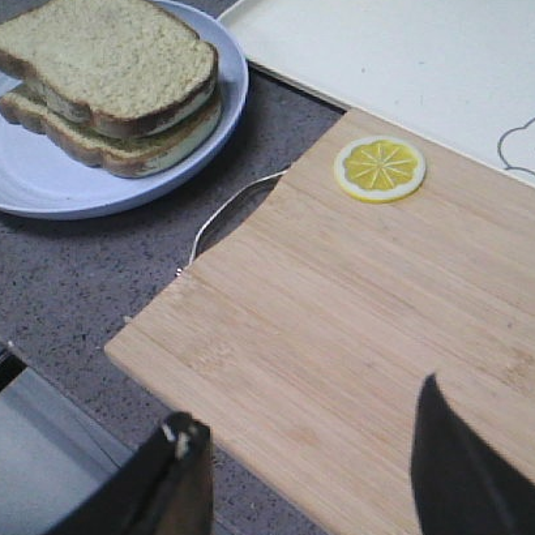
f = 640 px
If the image were mistakenly rotated a full 360 degrees, which side of centre would the tray @ (431, 59) land on, left or right?
A) left
B) right
=> B
If I tell a helper to swap the bread @ (99, 48) with the yellow lemon slice @ (380, 168), in which direction would they carry the yellow lemon slice @ (380, 168) across the image, left or right?
A) right
B) left
=> B
Measuring distance in pixels from the image's bottom edge, which of the yellow lemon slice @ (380, 168) or the bread @ (99, 48) is closer?
A) the yellow lemon slice
B) the bread
=> A
Seen from the reverse side of a transparent slide of this photo, which side of the yellow lemon slice @ (380, 168) is the bread @ (99, 48) on: left or right?
A) right
B) left
=> A
